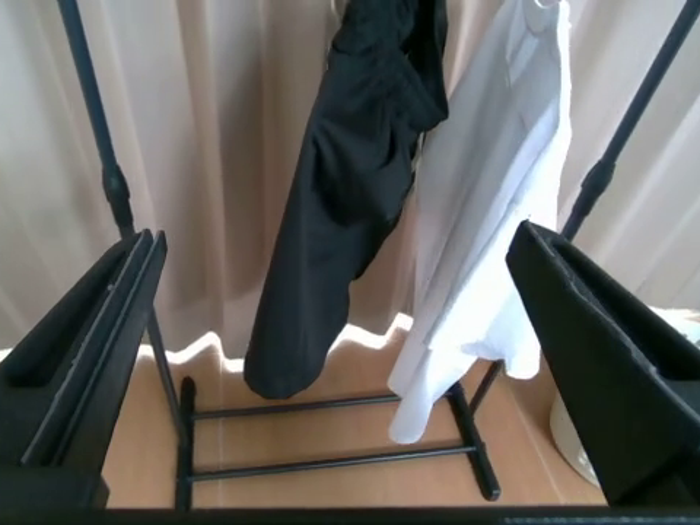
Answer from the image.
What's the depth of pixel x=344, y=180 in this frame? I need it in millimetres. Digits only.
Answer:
499
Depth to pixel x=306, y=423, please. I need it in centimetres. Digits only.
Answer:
128.0
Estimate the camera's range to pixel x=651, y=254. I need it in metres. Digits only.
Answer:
1.365
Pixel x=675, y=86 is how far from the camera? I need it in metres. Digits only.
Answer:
0.967
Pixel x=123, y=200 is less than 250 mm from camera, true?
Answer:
no
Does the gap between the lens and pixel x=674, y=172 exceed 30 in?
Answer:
yes
